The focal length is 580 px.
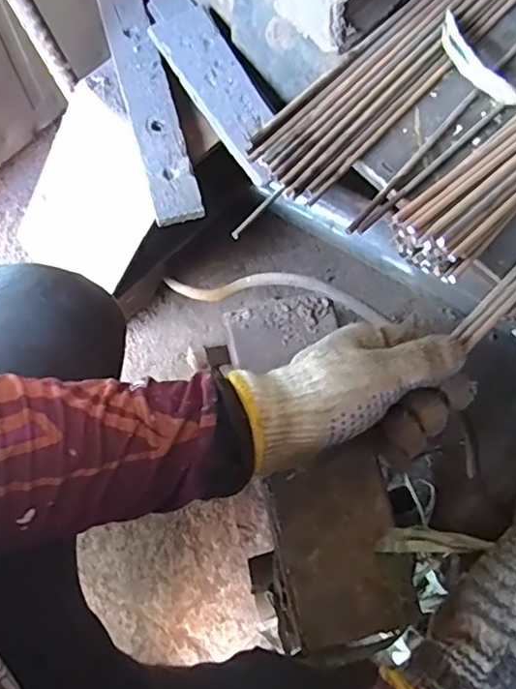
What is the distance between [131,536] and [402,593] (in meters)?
0.40

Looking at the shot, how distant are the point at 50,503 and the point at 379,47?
39.1 centimetres

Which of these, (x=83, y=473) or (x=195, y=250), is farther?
(x=195, y=250)

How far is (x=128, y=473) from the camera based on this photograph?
330mm

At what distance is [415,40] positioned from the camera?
0.45m

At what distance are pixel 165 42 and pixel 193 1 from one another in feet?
0.19

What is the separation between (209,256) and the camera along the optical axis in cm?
82.8

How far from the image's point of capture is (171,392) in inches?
13.68

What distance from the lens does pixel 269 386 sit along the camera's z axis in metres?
0.35

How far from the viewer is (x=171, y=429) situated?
13.13 inches

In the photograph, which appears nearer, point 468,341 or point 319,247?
point 468,341

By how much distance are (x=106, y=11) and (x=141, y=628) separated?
71.2cm

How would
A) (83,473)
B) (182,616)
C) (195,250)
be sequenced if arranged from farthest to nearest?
(195,250)
(182,616)
(83,473)

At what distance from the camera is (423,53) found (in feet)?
1.48

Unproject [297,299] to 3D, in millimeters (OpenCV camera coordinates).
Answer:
(34, -39, 513)

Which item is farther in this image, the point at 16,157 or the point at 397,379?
the point at 16,157

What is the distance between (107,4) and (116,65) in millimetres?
75

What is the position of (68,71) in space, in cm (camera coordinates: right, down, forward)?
(-19.9, -28.5, 61.0)

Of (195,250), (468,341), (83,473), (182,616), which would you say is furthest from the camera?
(195,250)

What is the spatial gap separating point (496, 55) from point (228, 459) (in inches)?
14.84

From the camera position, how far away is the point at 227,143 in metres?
0.60

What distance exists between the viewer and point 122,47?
0.62 m

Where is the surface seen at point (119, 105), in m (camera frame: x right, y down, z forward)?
(-0.146, -0.250, 0.614)
